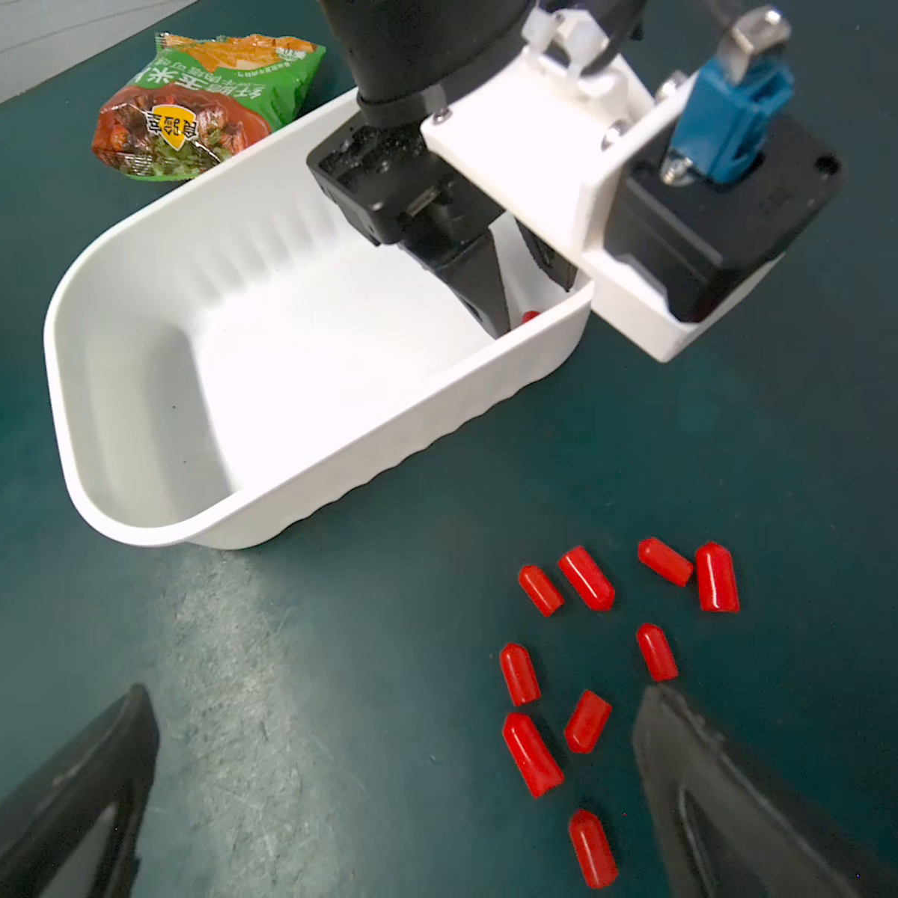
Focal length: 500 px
> Which way is the white storage box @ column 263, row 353, left or right of the gripper jaws?
left
> How far forward along the gripper's pointing direction does the white storage box sit relative to the gripper's fingertips? Give it in centimetres.
22.1
